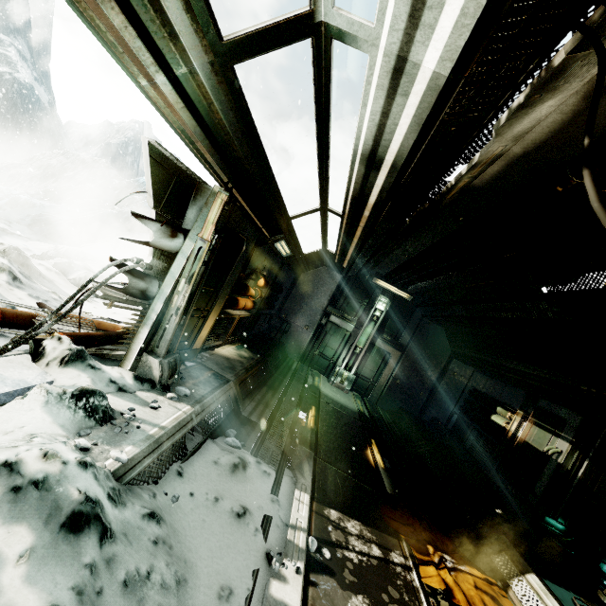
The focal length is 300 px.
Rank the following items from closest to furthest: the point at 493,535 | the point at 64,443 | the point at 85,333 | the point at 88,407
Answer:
the point at 64,443 < the point at 88,407 < the point at 85,333 < the point at 493,535

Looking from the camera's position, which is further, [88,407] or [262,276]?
[262,276]

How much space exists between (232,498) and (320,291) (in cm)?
977

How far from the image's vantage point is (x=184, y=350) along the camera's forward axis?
5.11 meters

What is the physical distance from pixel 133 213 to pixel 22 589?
344cm

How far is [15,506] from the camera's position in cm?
170

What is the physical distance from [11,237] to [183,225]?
11.8m

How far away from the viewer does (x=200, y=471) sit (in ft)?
11.4

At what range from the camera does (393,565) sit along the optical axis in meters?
3.76

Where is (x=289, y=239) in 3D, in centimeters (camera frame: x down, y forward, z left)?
(-147, 696, 32)

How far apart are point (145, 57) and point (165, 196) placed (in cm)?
210

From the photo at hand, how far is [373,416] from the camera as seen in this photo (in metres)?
10.3

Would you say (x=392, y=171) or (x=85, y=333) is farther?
(x=85, y=333)

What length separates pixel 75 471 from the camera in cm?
201

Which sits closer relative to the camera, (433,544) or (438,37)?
(438,37)

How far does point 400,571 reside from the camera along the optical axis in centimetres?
372

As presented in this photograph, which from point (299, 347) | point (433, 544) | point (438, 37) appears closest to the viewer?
point (438, 37)

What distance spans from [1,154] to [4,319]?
43942mm

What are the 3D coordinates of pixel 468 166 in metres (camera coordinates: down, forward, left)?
(-1.53, 3.39, -1.85)

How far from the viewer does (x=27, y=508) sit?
1729 millimetres

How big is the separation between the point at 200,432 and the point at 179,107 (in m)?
3.84

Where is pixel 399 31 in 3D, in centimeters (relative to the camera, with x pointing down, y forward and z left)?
(-161, 180, -57)

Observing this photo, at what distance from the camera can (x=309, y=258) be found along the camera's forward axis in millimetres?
10062
